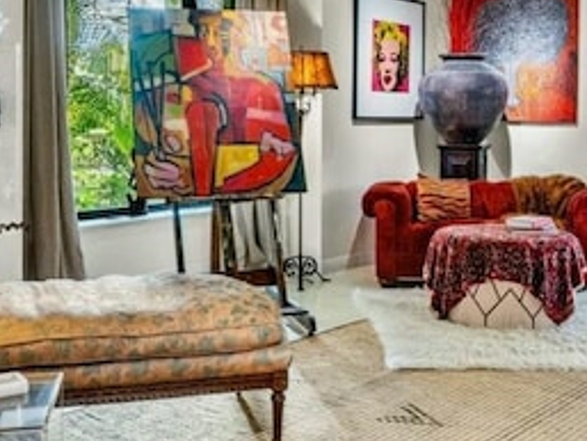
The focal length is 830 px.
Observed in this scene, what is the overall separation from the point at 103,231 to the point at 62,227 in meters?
0.51

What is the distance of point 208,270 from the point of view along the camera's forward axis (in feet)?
18.9

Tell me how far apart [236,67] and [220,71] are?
92 mm

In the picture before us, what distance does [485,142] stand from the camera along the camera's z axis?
21.6 ft

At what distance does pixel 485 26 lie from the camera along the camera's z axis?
6.92 m

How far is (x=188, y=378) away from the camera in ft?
9.67

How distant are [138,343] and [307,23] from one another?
384 centimetres

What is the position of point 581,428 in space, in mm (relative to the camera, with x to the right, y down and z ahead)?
(1105, 787, 3289)

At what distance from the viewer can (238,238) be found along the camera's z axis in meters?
5.93

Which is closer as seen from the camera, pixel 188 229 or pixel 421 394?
pixel 421 394

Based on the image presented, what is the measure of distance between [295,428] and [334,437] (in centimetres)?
17

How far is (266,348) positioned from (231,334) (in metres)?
0.14

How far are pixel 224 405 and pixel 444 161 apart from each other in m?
3.40

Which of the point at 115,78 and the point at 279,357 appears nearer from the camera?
the point at 279,357

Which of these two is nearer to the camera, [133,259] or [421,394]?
[421,394]

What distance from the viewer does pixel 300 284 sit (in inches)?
230

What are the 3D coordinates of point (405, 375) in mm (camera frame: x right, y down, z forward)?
(516, 703, 3926)

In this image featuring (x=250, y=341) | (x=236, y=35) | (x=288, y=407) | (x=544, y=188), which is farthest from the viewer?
(x=544, y=188)

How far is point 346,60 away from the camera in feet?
20.7

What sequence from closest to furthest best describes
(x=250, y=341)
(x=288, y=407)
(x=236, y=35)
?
(x=250, y=341) < (x=288, y=407) < (x=236, y=35)

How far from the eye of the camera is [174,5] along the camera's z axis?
5472mm

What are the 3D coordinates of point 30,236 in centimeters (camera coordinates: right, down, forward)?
(-143, 8, 457)

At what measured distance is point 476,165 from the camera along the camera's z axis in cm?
632
